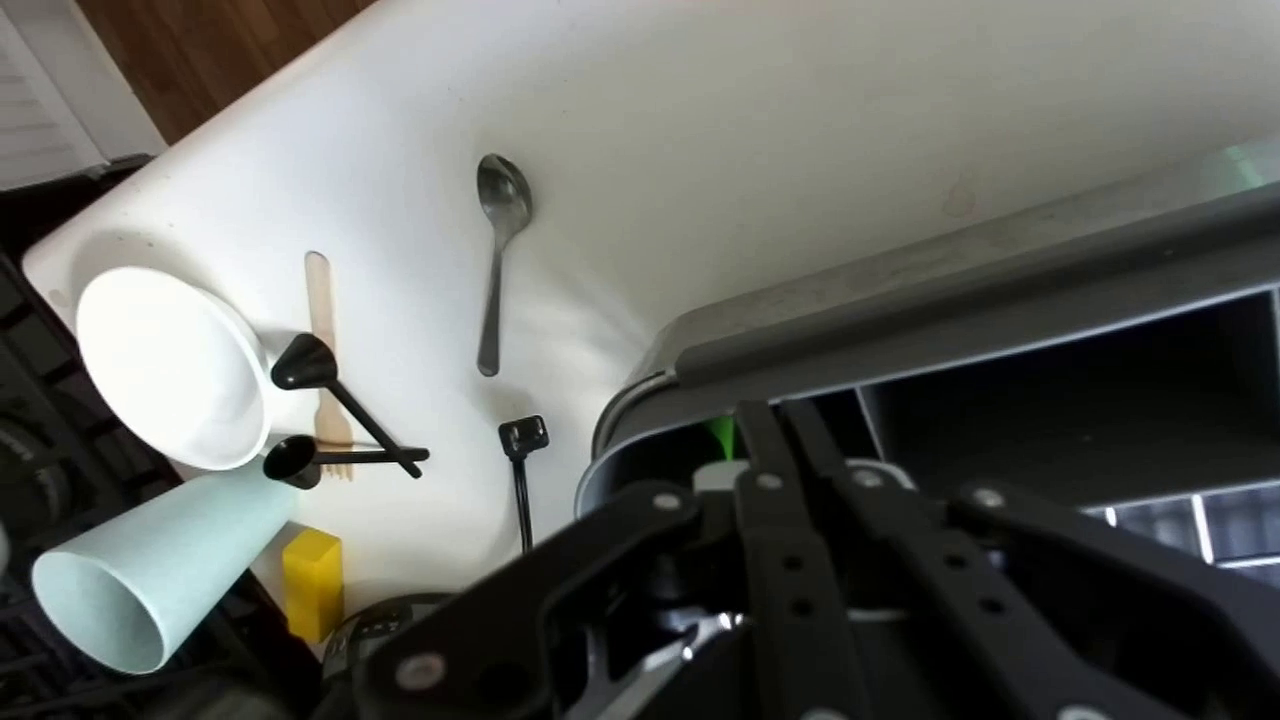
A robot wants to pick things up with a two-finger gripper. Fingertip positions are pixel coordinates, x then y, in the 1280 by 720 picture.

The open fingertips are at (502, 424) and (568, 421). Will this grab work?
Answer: Yes

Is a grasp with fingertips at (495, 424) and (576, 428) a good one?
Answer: Yes

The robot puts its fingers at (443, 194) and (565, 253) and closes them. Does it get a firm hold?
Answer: No

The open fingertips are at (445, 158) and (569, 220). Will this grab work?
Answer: Yes

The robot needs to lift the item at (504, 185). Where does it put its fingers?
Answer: [[455, 166], [562, 202]]

